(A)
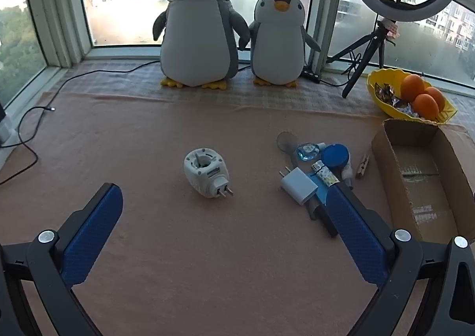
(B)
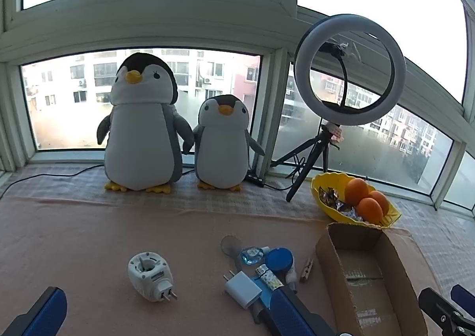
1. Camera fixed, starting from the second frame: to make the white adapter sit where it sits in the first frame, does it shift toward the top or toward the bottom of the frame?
Toward the top
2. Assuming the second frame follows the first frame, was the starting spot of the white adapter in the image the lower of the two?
No
